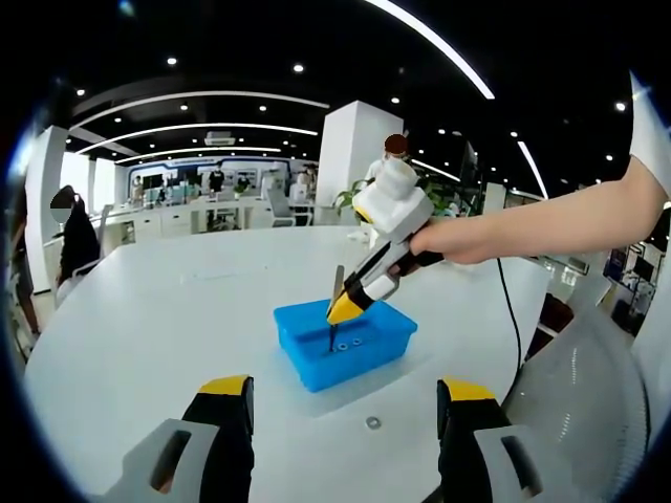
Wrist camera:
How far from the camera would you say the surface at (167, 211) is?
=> 175.7 centimetres
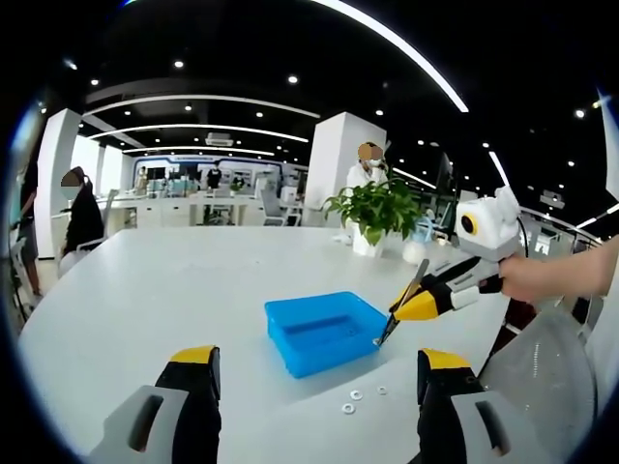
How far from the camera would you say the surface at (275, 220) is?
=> 236.6 centimetres
